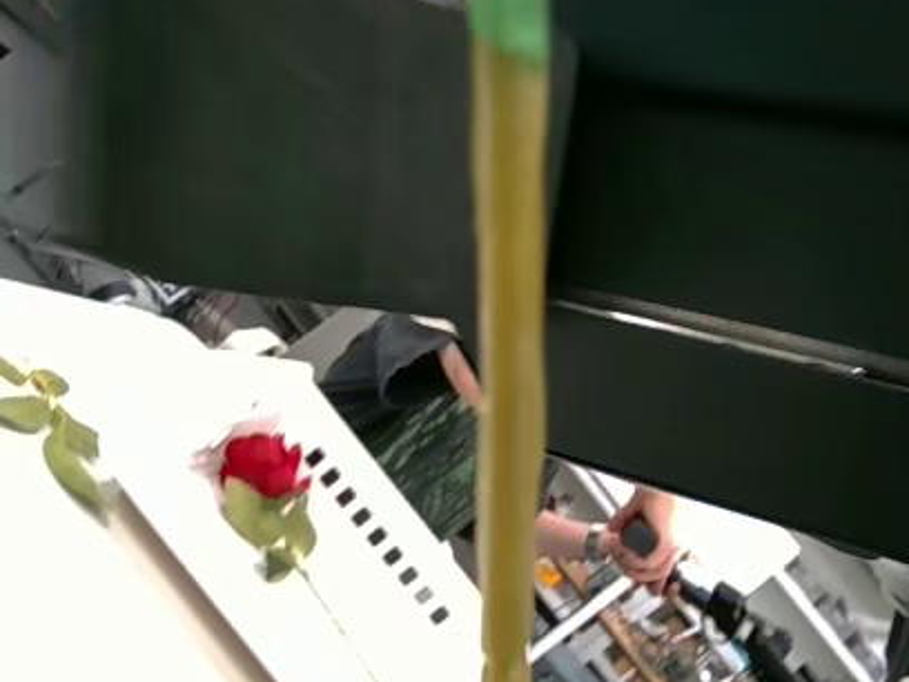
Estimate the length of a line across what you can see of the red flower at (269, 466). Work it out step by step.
Physical size ≈ 6.6 cm
Edges: (221, 466), (297, 466)
Size in pixels = 297 − 221 = 76 px
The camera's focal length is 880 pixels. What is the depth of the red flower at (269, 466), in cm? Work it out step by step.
Distance from the camera = focal length × physical size / size in pixels = 880 × 6.6 / 76 = 76.4 cm
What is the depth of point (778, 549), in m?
3.146
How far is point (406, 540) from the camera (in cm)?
86.3
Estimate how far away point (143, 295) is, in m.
2.188
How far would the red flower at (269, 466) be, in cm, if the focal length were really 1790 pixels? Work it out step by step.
Distance from the camera = focal length × physical size / size in pixels = 1790 × 6.6 / 76 = 155.4 cm
